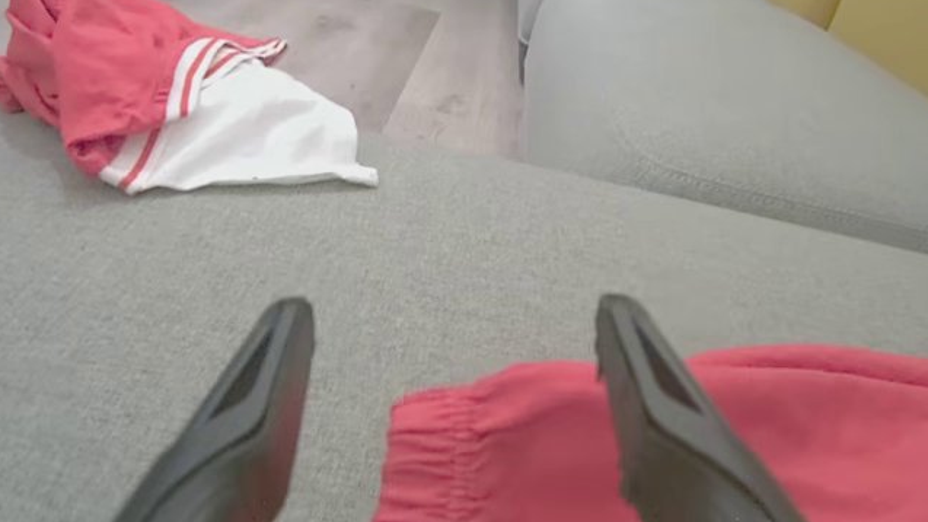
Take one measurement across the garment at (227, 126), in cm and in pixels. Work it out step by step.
Physical size ≈ 18.8 cm
Edges: (11, 36), (369, 185)
Size in pixels = sqrt((369 - 11)^2 + (185 - 36)^2) = 388 px
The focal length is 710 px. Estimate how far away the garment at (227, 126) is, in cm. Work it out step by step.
Distance from the camera = focal length * physical size / size in pixels = 710 * 18.8 / 388 = 34.4 cm
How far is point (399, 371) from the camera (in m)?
0.25
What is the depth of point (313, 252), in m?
0.30
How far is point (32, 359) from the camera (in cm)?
22.7
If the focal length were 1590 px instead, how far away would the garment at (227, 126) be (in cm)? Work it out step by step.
Distance from the camera = focal length * physical size / size in pixels = 1590 * 18.8 / 388 = 77.0 cm
